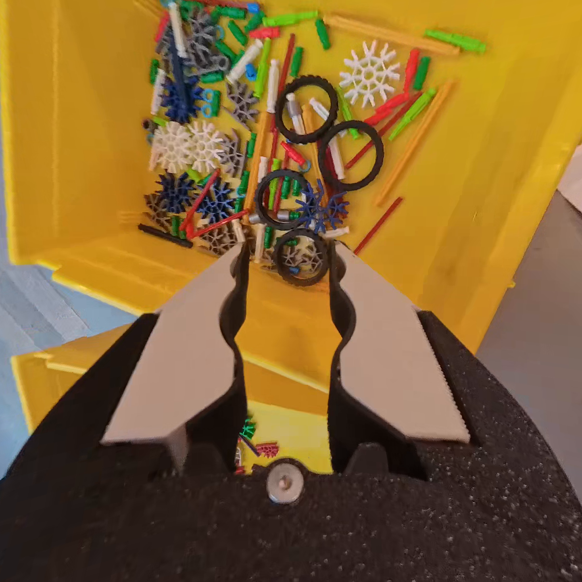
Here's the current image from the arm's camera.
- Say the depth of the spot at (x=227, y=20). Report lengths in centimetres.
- 22.1 centimetres or so.
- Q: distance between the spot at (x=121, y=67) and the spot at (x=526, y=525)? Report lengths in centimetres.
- Around 30.8 centimetres, point to point.
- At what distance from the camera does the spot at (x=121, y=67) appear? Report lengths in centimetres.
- Roughly 22.6 centimetres.
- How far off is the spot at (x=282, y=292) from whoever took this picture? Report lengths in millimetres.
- It's about 241 millimetres away.
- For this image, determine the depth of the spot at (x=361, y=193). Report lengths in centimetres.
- 22.5 centimetres.
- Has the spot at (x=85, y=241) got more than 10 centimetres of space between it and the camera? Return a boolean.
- true
